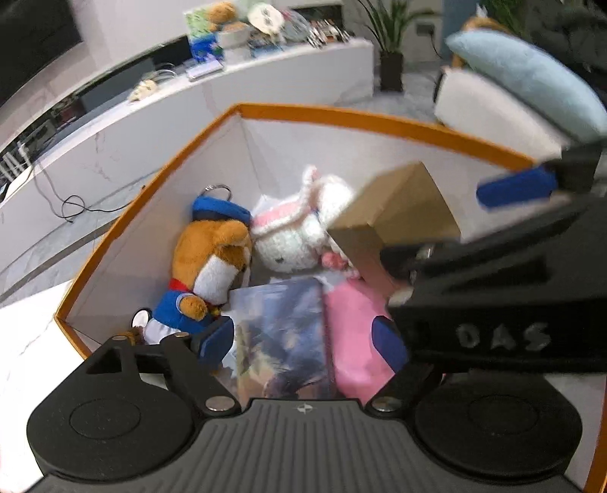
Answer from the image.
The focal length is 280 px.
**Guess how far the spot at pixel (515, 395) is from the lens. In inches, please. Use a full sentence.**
The camera sees the spot at pixel (515, 395) at a depth of 1.9 inches.

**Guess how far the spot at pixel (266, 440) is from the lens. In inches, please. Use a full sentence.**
The camera sees the spot at pixel (266, 440) at a depth of 1.9 inches.

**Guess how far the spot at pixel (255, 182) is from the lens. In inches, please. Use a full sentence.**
The camera sees the spot at pixel (255, 182) at a depth of 10.3 inches.

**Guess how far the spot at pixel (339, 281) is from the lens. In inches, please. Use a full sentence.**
The camera sees the spot at pixel (339, 281) at a depth of 8.6 inches.

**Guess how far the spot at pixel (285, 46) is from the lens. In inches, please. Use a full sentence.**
The camera sees the spot at pixel (285, 46) at a depth of 40.0 inches.

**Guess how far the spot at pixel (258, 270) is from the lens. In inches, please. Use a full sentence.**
The camera sees the spot at pixel (258, 270) at a depth of 9.6 inches.

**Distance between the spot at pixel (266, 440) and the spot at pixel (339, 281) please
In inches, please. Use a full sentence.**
Measured in 3D, the distance from the spot at pixel (266, 440) to the spot at pixel (339, 281) is 6.9 inches.

